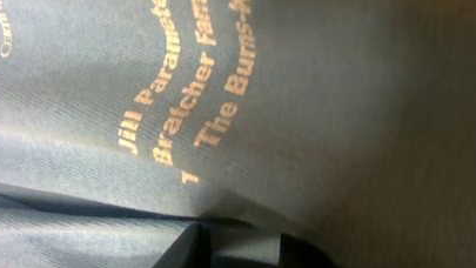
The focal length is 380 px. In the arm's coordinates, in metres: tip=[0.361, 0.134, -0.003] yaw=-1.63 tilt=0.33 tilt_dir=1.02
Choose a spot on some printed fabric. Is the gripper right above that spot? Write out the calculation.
Printed fabric: pixel (401, 95)
Spot straight below the gripper: (243, 245)
Error right in the picture ≈ 0.033 m
Error up in the picture ≈ 0.041 m
Picture right, in the arm's axes = (cos(yaw), sin(yaw)) = (cos(-1.63), sin(-1.63)) = (-0.059, -0.998)
Picture up, in the arm's axes = (-sin(yaw), cos(yaw)) = (0.998, -0.059)
Move = error right · picture right + error up · picture up = 0.033 · (-0.059, -0.998) + 0.041 · (0.998, -0.059) = (0.039, -0.035) m
New position = tip + move = (0.361, 0.134) + (0.039, -0.035) = (0.400, 0.099) m
Length of the move = √(0.039² + (-0.035)²) = 0.052 m
Lined up (within 0.02 m)? 0.052 ≥ 0.02, so no
